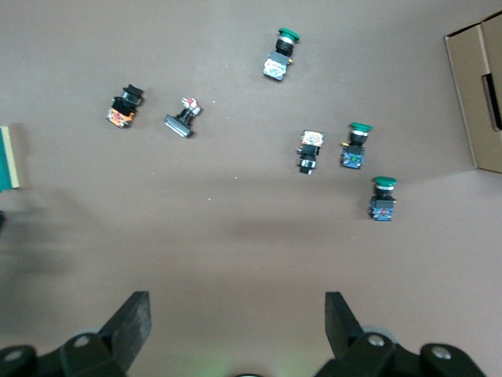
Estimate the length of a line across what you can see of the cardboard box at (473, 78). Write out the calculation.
Physical size ~ 22.5 cm
Edges: (473, 24), (473, 158)
Size in the image = 158 - 24 = 134 px
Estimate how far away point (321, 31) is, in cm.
51.6
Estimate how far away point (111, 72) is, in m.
0.55
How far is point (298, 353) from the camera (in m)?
0.66
